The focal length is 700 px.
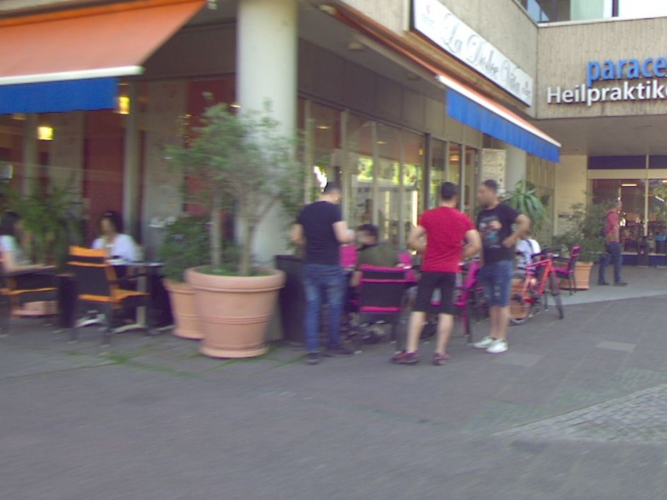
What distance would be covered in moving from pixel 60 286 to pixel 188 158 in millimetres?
2056

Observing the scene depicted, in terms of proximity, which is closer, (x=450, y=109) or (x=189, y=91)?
(x=450, y=109)

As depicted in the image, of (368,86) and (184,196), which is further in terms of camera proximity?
(368,86)

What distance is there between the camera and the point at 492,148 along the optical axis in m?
15.4

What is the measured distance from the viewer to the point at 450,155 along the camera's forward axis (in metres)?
16.1

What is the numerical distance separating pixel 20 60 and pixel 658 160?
1891cm

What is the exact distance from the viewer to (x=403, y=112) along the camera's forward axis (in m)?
11.8

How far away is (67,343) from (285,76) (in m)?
3.31

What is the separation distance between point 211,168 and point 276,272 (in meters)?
1.10

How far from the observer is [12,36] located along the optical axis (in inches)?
333

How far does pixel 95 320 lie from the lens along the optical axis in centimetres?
824

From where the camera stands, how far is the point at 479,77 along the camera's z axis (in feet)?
36.9

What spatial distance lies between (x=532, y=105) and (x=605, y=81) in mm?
1583

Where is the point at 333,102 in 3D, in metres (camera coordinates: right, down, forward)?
(0.02, -1.99, 9.80)

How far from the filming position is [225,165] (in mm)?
6649

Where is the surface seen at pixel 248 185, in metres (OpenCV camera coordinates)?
(-0.77, -0.58, 6.66)

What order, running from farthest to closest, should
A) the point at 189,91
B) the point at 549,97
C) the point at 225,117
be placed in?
the point at 549,97 > the point at 189,91 > the point at 225,117

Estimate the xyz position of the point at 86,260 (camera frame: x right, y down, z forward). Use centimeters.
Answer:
(-234, 9, 714)

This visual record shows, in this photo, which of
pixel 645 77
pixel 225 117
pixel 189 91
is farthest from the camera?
pixel 645 77

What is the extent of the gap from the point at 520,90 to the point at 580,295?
3.98 meters

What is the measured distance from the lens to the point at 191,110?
10949 mm

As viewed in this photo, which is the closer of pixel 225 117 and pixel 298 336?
pixel 225 117

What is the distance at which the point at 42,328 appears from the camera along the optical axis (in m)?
7.98
